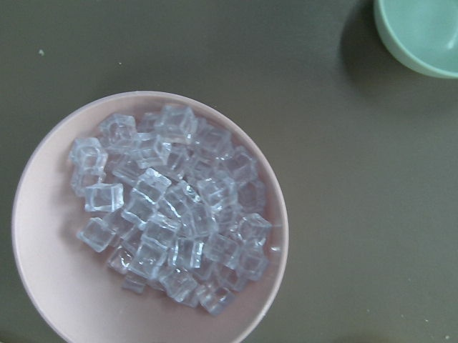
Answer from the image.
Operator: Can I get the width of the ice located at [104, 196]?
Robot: 2.9 cm
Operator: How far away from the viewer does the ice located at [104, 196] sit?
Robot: 27.0 cm
